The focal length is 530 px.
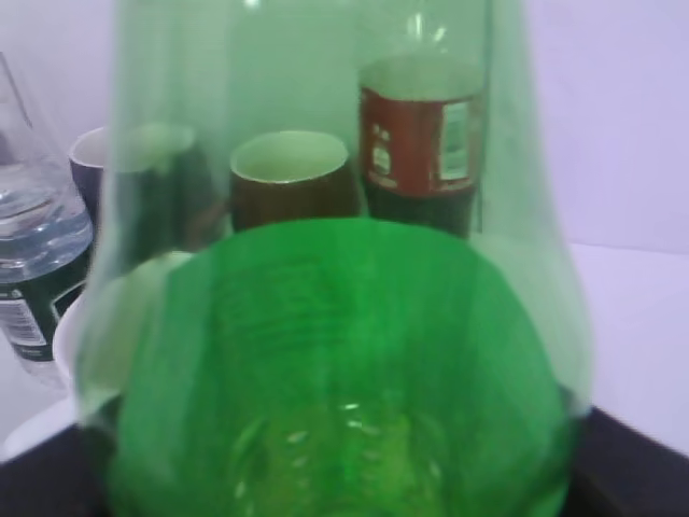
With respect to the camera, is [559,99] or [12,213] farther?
[559,99]

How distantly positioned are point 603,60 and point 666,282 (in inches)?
5.99

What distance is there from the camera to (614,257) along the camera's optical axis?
378 mm

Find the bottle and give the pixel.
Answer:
(345, 357)

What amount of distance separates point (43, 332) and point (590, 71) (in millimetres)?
337

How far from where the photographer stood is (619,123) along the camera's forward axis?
1.094ft

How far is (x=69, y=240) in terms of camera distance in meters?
0.264

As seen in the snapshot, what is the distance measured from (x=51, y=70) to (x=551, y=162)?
0.390 metres

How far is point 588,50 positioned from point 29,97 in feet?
1.414

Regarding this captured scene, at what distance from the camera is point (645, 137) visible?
0.334 m

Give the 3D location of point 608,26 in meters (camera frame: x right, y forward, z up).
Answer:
(0.149, 0.303, 0.121)

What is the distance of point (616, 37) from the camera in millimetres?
305

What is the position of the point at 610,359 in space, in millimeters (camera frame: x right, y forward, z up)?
(152, 306, -69)

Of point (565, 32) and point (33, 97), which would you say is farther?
point (33, 97)

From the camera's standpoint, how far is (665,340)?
0.314 metres

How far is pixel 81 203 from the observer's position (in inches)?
10.89

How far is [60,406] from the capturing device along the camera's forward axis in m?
0.201

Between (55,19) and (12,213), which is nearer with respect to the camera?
(12,213)
